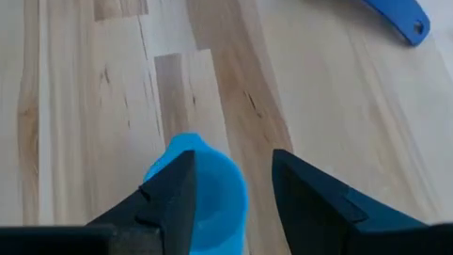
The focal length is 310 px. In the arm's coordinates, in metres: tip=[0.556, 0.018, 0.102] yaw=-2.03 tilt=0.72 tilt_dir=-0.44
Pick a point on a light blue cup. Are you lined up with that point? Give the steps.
Light blue cup: at (223, 199)
Going straight down, the gripper lands at: (227, 187)
Gap right in the image ≈ -0.002 m
Gap up in the image ≈ -0.007 m
Image right, in the arm's axes = (cos(yaw), sin(yaw)) = (cos(-2.03), sin(-2.03)) = (-0.443, -0.896)
Image up, in the arm's axes = (-sin(yaw), cos(yaw)) = (0.896, -0.443)
Move = gap right × image right + gap up × image up = -0.002 × (-0.443, -0.896) + (-0.007) × (0.896, -0.443) = (-0.005, 0.005) m
Goal = tip + move = (0.556, 0.018) + (-0.005, 0.005) = (0.551, 0.023) m
Distance to move = √((-0.005)² + 0.005²) = 0.007 m
Lined up (within 0.02 m)? 0.007 < 0.02, so yes
